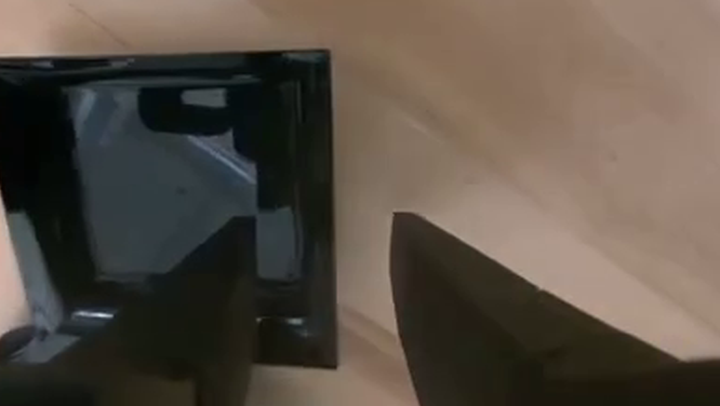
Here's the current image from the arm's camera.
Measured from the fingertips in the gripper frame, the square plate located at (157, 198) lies 3 cm to the left, 0 cm up and 2 cm forward.
